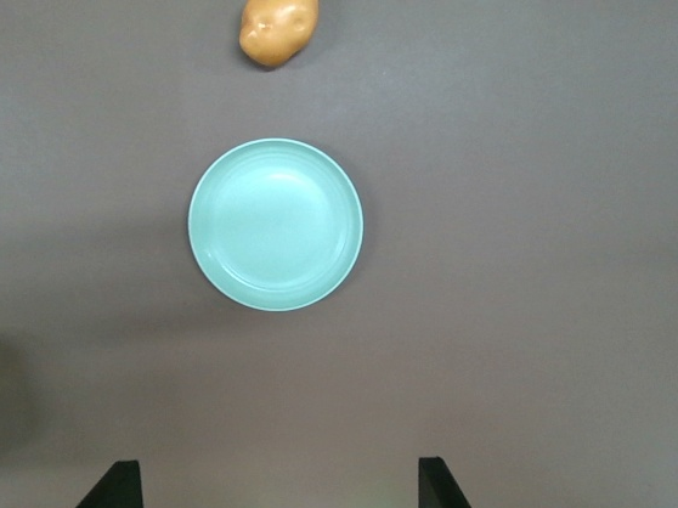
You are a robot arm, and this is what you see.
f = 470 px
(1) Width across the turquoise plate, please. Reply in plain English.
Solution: Roughly 0.201 meters.
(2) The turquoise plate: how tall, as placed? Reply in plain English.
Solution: Its top is 0.019 meters up.
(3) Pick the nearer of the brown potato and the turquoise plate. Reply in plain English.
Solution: The brown potato is the nearer one.
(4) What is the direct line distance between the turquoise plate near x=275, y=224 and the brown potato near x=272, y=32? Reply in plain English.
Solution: That's roughly 0.200 meters.
